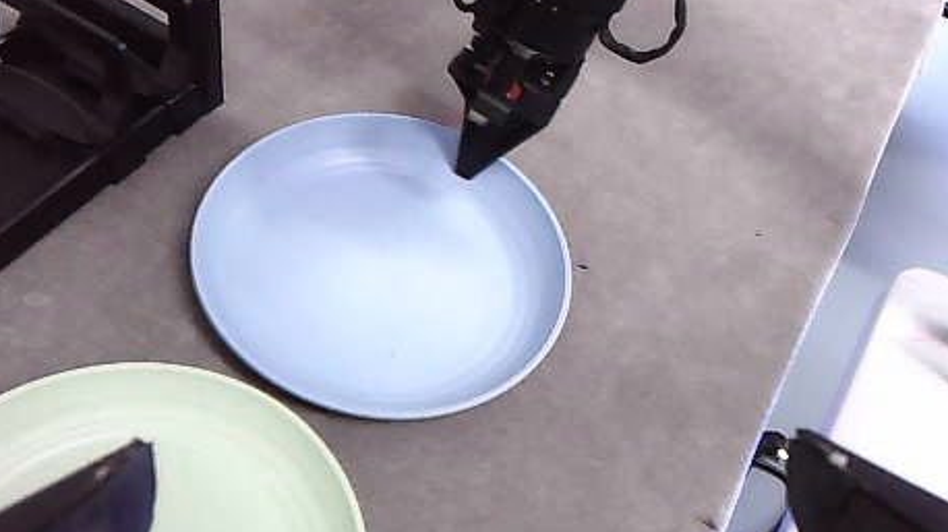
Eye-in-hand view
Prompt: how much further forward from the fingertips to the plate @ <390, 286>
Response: 36.3 centimetres

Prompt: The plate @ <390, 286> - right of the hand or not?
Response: No

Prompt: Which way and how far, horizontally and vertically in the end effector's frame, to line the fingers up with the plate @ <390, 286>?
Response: Left 4.6 centimetres, down 11.2 centimetres

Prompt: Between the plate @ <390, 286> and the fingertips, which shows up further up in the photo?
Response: The plate @ <390, 286>

